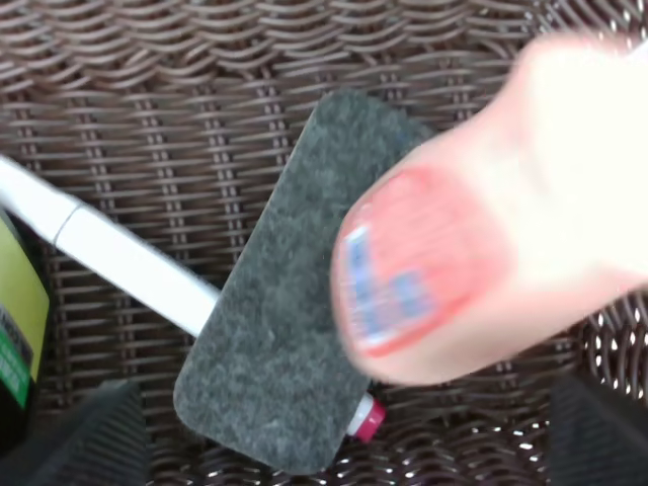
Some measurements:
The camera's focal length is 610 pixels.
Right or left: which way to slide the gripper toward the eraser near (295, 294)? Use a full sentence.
To center on the eraser near (295, 294), the arm must translate left.
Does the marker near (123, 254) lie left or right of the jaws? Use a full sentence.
From the hand's current position, the marker near (123, 254) is to the left.
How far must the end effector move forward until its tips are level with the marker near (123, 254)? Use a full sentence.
Projected onto the approach axis, the distance from the fingertips to the marker near (123, 254) comes to 7.3 cm.
